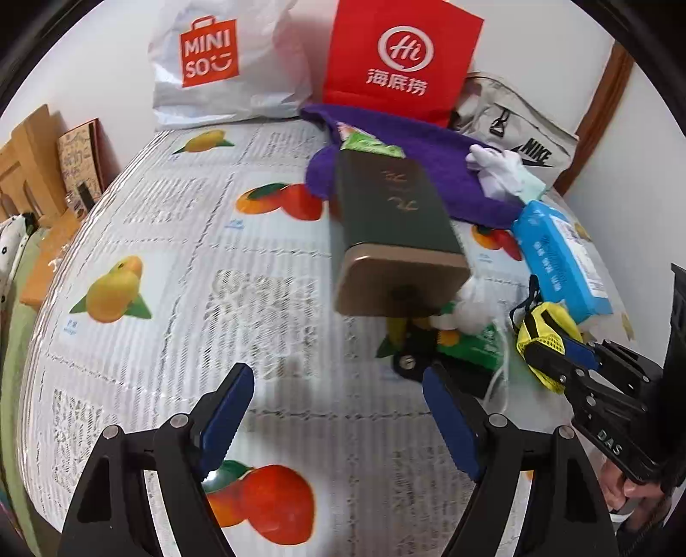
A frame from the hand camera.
Input: whether the point at (x=260, y=451) is farther from the viewer than the point at (x=509, y=269)
True or false?
Output: false
Input: Camera-to-point at (x=401, y=361) range? I need it in cm.
Output: 16.8
Input: Compare the point at (x=526, y=246) with the point at (x=557, y=382): which one is closer to the camera?
Output: point at (x=557, y=382)
Input: From where this photo was taken, how far away is the point at (x=447, y=339)? I need it in cm.
Output: 17.1
Input: So is the point at (x=371, y=336) further from the camera than 40 cm, would you say? True or false?
Output: false
Input: Estimate, in the real 3D scene, the distance from the point at (x=447, y=339) to the point at (x=526, y=246). I need it in cm.
Output: 19.8
